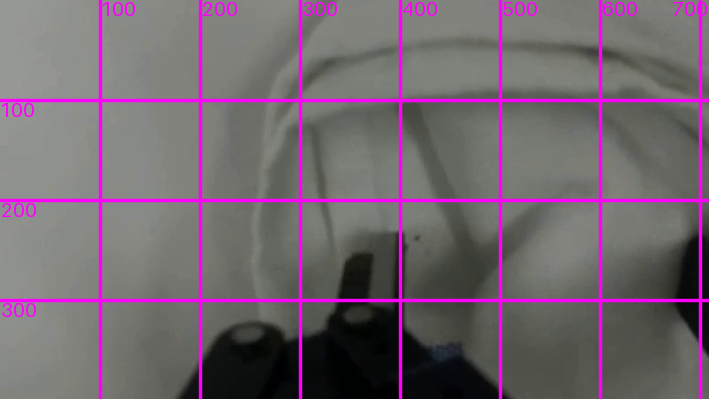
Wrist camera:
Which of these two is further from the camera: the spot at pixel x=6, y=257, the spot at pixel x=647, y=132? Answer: Comparing the spot at pixel x=647, y=132 and the spot at pixel x=6, y=257, the more distant object is the spot at pixel x=6, y=257.
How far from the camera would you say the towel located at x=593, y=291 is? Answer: Measured from the camera, the towel located at x=593, y=291 is 15.7 centimeters away.
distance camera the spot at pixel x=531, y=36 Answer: Seen from the camera, the spot at pixel x=531, y=36 lies at a depth of 14.2 centimeters.
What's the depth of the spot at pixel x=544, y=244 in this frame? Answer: Relative to the camera, the spot at pixel x=544, y=244 sits at a depth of 15.4 centimeters.
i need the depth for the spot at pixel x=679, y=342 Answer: The spot at pixel x=679, y=342 is at a depth of 15.8 centimeters.
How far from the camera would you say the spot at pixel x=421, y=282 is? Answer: The distance between the lens and the spot at pixel x=421, y=282 is 16.5 centimeters.
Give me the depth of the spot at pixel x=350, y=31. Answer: The spot at pixel x=350, y=31 lies at roughly 14.6 centimeters from the camera.
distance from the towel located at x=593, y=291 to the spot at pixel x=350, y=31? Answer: The vector from the towel located at x=593, y=291 to the spot at pixel x=350, y=31 has a length of 8.3 centimeters.
